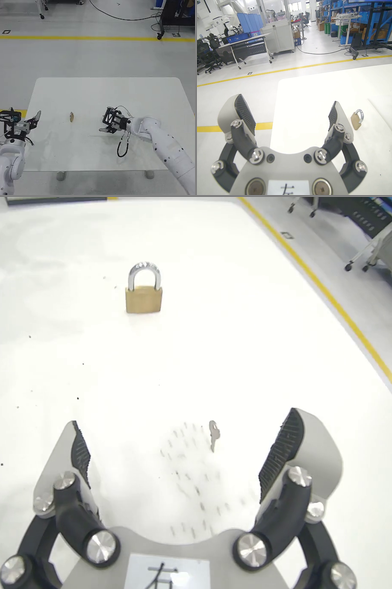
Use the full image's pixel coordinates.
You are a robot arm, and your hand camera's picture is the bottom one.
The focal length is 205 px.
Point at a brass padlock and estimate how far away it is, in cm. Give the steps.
Location: (144, 294)
Opposite edges: (142, 262), (145, 313)
Apparent size = sqrt((145 - 142)**2 + (313 - 262)**2) = 51 px
Actual size ~ 6.0 cm
Distance = focal length * actual size / apparent size = 205 * 6.0 / 51 = 24.1 cm
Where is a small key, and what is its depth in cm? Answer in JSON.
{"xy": [212, 434], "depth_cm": 21.9}
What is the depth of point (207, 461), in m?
0.206
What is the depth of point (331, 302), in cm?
164.9
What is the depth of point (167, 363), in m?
0.243
